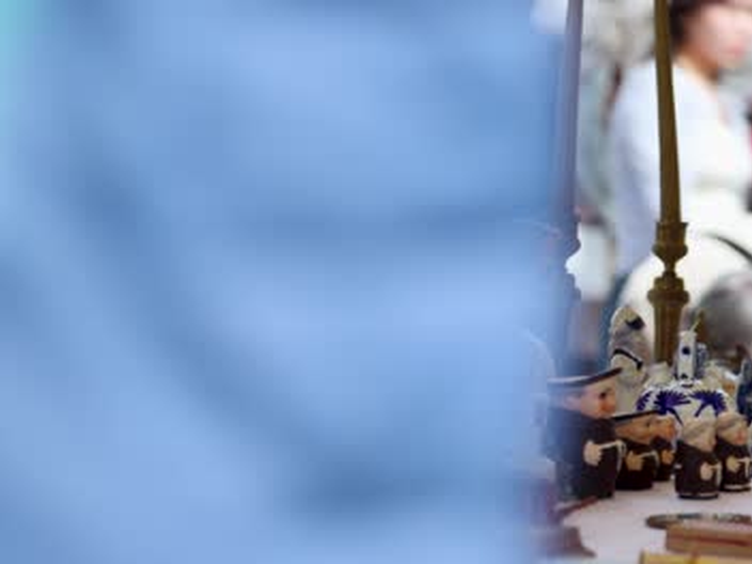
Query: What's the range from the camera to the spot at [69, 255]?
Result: 206.2 centimetres
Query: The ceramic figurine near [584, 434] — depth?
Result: 276.0 centimetres
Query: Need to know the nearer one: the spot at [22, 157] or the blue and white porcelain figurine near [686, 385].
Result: the spot at [22, 157]
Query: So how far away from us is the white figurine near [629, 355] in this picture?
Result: 302.4 centimetres
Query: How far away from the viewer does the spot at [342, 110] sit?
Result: 208.8 centimetres
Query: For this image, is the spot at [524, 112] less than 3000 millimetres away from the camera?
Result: yes
